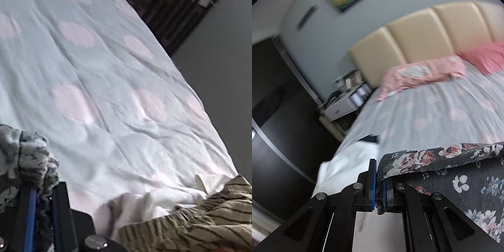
distance camera to the spot at (87, 184):
34.9 cm
nearest to cam (the spot at (233, 73)|the spot at (98, 45)):
The spot at (98, 45)
far object the spot at (86, 196) vs the spot at (229, 139):
The spot at (229, 139)
lens-to-spot at (110, 32) distance:
58.3 cm
